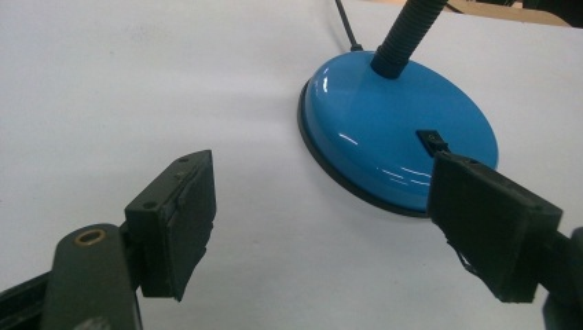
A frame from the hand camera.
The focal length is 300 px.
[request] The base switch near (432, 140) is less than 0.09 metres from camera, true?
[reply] No.
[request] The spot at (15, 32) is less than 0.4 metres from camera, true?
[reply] Yes.
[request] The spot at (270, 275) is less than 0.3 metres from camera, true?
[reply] Yes.
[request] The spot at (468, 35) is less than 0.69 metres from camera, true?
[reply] Yes.
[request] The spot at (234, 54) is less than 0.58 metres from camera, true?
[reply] Yes.
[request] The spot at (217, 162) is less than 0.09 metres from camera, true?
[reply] No.
